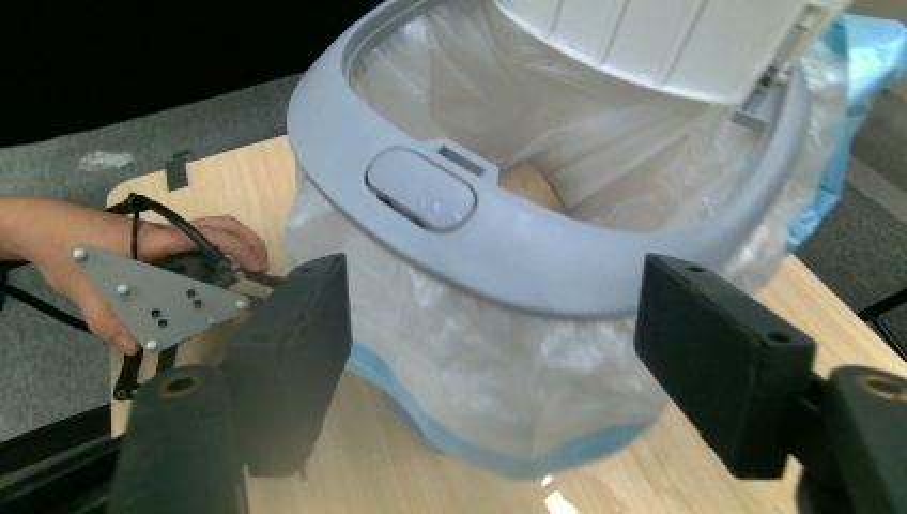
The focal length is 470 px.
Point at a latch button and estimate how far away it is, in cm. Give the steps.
Position in the image: (420, 189)
Endpoints: (403, 215), (436, 165)
Span in the image = sqrt((436 - 403)**2 + (215 - 165)**2) = 60 px
Physical span ~ 2.1 cm
Distance from the camera = focal length * physical span / span in the image = 470 * 2.1 / 60 = 16.4 cm
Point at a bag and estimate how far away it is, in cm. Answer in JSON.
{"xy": [535, 118], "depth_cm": 32.7}
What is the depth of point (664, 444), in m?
0.346
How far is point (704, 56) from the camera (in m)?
0.211
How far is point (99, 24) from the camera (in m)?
1.101
